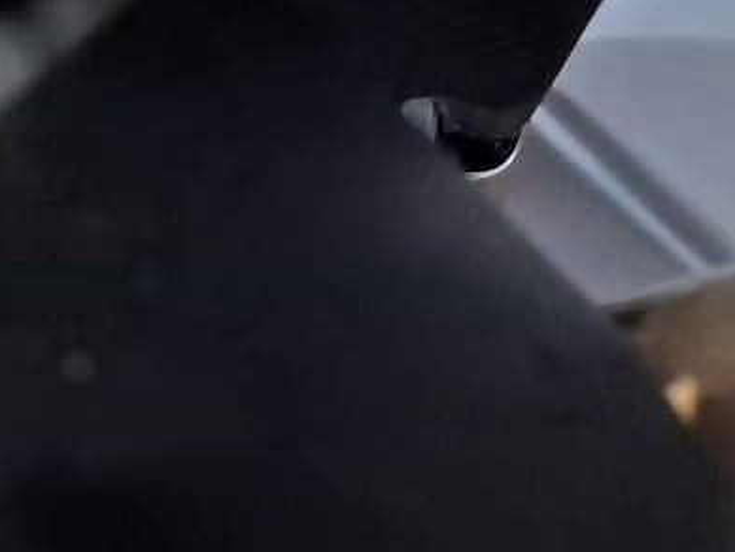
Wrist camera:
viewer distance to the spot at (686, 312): 7 cm
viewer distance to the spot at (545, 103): 16 cm
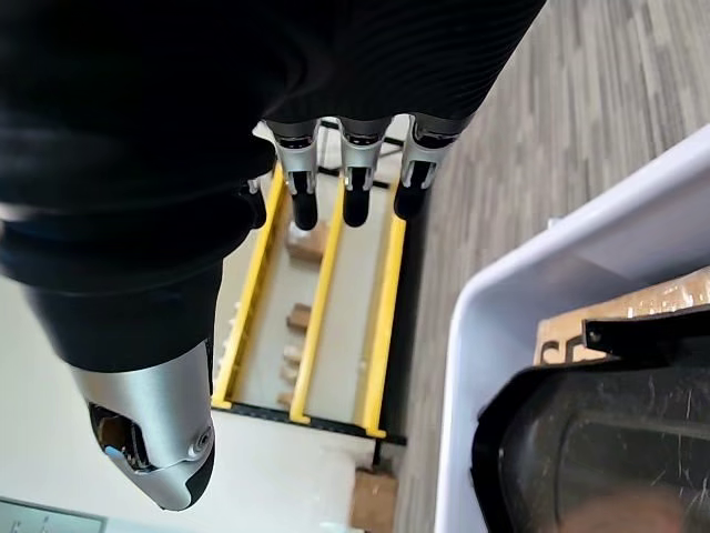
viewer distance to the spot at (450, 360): 30 cm
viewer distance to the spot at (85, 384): 7 cm
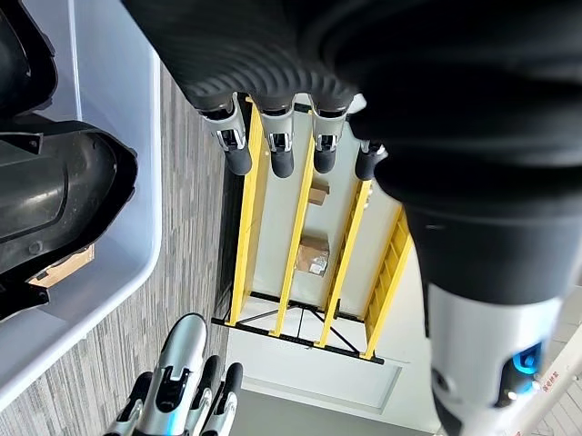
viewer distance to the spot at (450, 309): 6 cm
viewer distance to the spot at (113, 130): 30 cm
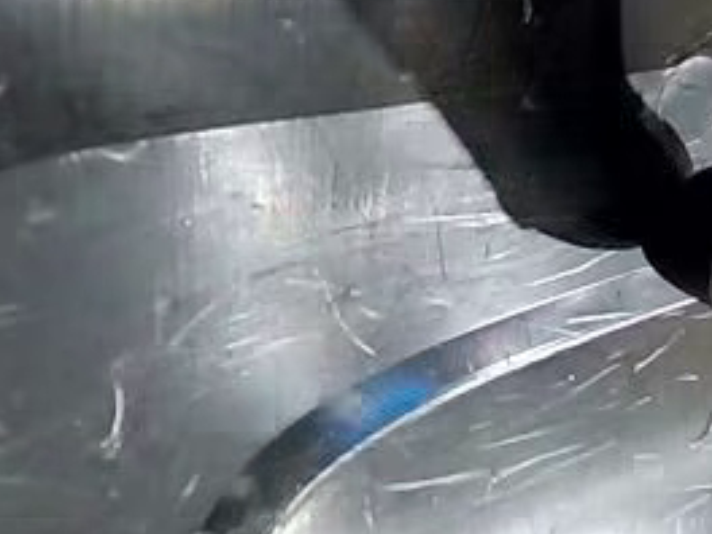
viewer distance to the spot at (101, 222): 10 cm
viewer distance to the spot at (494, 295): 11 cm
